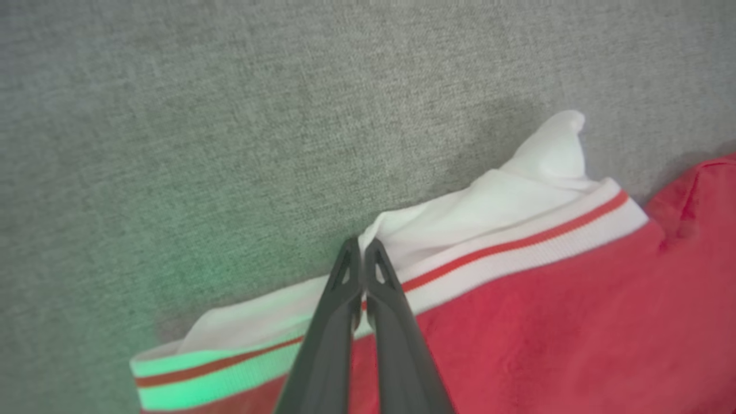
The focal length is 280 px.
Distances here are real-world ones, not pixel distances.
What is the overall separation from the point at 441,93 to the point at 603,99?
0.076 m

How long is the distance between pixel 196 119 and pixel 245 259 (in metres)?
0.052

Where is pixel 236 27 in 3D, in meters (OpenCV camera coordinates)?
(-0.046, -0.060, 0.097)

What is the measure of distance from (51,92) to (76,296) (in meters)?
0.071

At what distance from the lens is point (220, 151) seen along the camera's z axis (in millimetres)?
99

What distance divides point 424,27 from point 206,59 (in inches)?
3.15

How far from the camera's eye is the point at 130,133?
94 mm

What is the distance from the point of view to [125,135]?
94 millimetres

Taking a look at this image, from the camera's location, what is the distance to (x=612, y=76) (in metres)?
0.121

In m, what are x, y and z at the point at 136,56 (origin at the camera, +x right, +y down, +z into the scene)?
(-0.078, -0.049, 0.093)

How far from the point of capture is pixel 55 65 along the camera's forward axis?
0.293 ft

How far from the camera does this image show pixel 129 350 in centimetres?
9.9

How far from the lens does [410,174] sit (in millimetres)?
109

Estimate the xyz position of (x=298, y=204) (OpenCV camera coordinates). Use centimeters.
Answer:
(-2.5, 0.2, 10.4)

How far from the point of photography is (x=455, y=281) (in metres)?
0.100

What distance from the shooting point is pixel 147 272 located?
0.322 feet

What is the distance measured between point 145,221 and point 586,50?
7.40 inches

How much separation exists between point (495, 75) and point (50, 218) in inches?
6.72
